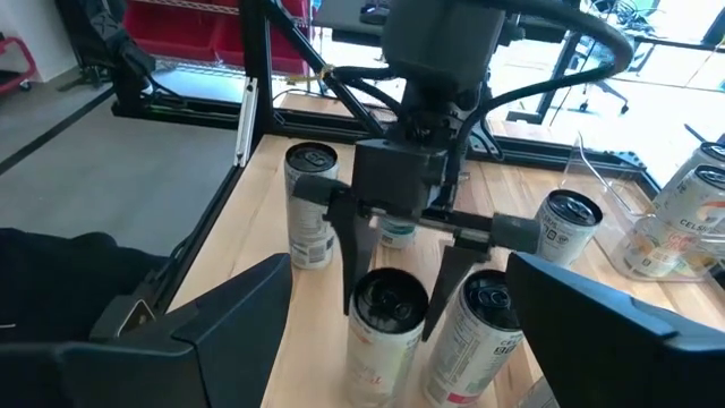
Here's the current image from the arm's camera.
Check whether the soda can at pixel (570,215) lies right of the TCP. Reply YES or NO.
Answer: YES.
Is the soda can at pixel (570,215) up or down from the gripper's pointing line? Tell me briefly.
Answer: You'd move down.
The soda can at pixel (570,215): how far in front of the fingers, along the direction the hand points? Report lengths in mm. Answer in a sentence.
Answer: The remaining forward travel before the fingers are even with the soda can at pixel (570,215) is 236 mm.
